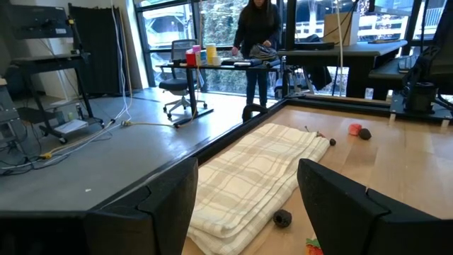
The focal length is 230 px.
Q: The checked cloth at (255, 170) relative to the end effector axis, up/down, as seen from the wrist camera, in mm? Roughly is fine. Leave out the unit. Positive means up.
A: -132
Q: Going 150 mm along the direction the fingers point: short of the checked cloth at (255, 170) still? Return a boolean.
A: true
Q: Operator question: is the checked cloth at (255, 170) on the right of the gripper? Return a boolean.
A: true
